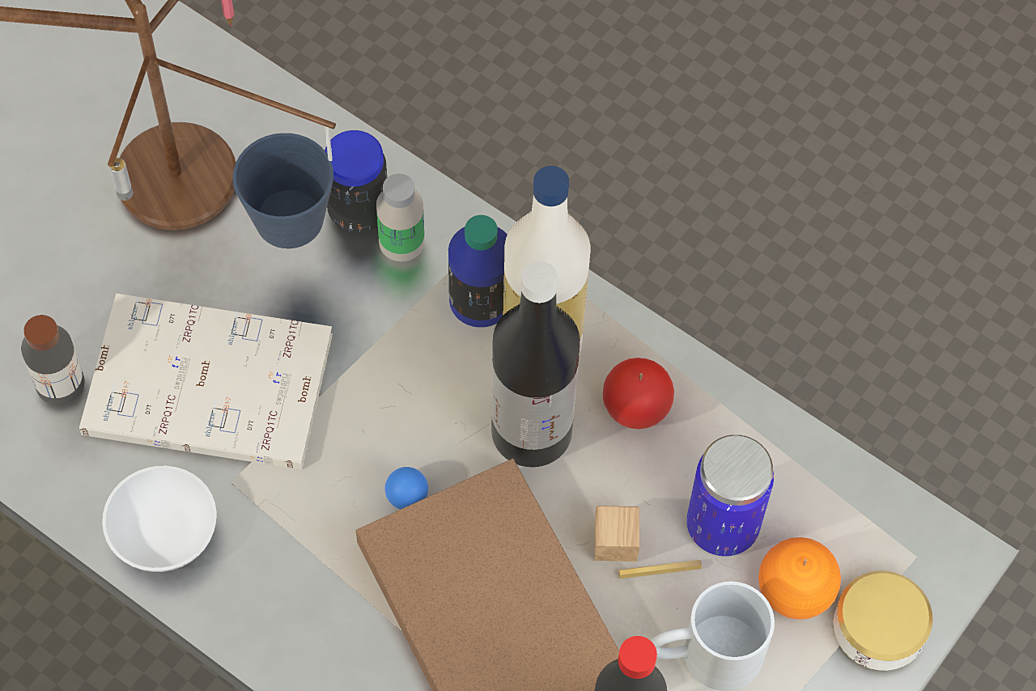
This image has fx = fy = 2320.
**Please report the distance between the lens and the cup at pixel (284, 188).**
2.18 m.

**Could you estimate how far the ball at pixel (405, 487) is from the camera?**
2.11 m.

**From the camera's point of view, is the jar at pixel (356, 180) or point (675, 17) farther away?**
Point (675, 17).

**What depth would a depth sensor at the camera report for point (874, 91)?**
3.25 m.

